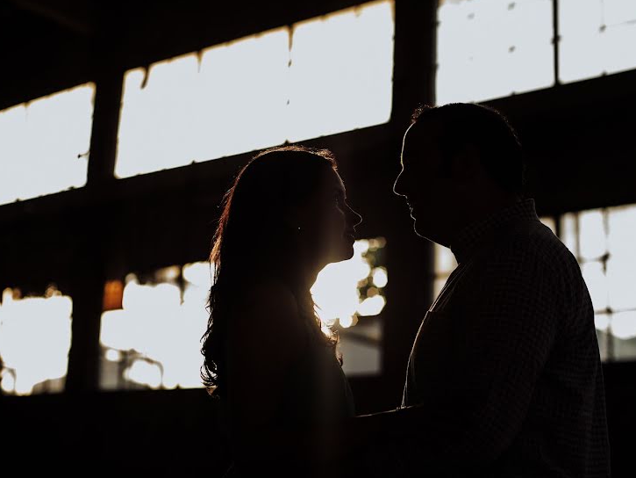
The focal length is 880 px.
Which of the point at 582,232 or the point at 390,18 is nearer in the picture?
the point at 582,232

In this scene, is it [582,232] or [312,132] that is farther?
[312,132]

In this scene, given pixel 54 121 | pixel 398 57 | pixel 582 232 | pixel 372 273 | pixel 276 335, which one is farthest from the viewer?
pixel 54 121

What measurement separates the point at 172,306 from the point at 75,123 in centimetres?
330

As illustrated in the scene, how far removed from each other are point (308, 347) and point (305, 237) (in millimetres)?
294

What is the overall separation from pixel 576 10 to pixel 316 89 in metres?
2.99

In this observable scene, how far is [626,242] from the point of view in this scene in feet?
23.1

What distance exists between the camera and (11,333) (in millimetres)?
12282

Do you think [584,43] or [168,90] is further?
[168,90]

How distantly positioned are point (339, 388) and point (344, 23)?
804cm

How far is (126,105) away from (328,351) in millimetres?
10045

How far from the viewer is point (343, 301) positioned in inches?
378

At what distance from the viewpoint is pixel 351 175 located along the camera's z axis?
8.98m

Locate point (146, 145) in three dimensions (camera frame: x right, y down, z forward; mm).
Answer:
(-2146, -1173, 11104)

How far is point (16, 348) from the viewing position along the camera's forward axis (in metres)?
12.2

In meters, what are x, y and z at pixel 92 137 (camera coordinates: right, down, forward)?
(-2.97, -1.34, 11.69)

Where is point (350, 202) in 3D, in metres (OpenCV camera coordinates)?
(0.33, -0.37, 8.88)

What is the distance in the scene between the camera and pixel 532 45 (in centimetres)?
791

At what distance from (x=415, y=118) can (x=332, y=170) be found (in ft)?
0.79

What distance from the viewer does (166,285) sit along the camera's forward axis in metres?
10.5

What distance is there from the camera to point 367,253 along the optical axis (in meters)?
10.1

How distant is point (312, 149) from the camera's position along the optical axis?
2386mm

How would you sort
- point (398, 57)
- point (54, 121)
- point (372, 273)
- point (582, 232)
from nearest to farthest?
1. point (582, 232)
2. point (398, 57)
3. point (372, 273)
4. point (54, 121)
